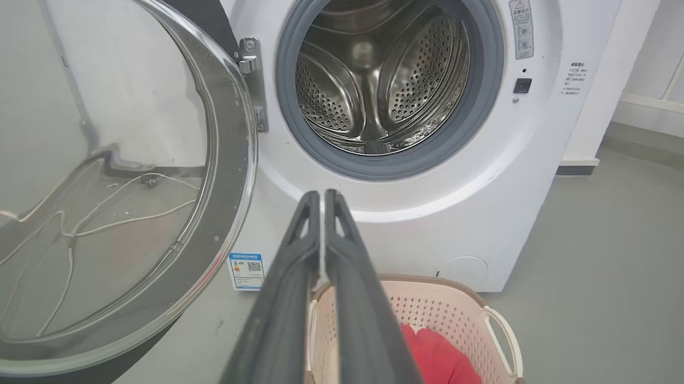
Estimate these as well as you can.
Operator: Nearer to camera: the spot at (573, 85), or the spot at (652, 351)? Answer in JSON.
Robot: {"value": "spot at (573, 85)"}
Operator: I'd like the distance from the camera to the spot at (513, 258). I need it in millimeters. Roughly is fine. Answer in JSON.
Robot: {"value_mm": 634}
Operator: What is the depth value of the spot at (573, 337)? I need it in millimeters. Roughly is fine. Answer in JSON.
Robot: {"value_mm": 642}
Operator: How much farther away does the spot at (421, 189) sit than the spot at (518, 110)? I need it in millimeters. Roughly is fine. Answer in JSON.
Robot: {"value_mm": 76}
